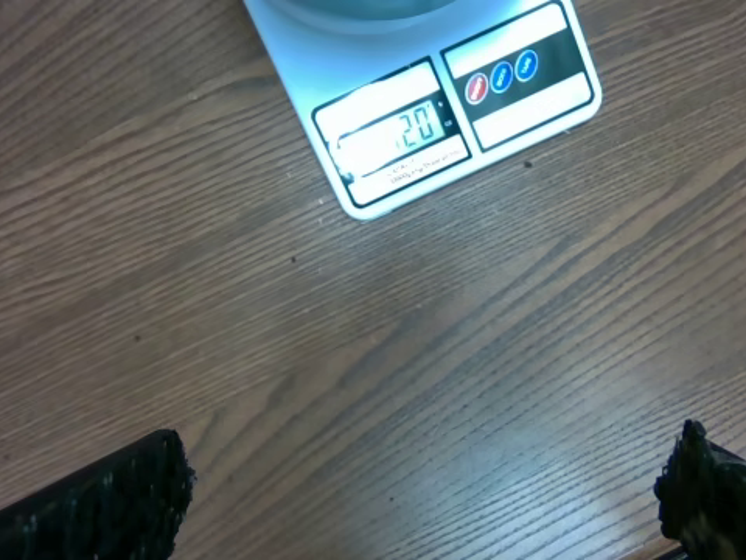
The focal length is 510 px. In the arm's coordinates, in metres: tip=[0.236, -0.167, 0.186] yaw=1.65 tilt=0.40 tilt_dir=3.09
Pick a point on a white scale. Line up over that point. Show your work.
White scale: pixel (426, 95)
Where the gripper would land: (416, 320)
Error right in the picture: about 0.005 m
Error up in the picture: about 0.120 m
Picture right, in the arm's axes = (cos(yaw), sin(yaw)) = (cos(1.65), sin(1.65)) = (-0.079, 0.997)
Picture up, in the arm's axes = (-sin(yaw), cos(yaw)) = (-0.997, -0.079)
Move = error right * picture right + error up * picture up = 0.005 * (-0.079, 0.997) + 0.120 * (-0.997, -0.079) = (-0.120, -0.004) m
Target = tip + move = (0.236, -0.167) + (-0.120, -0.004) = (0.116, -0.171) m
Distance to move = sqrt((-0.120)^2 + (-0.004)^2) = 0.120 m
Lined up before the move (within 0.02 m)? 0.120 >= 0.02, so no
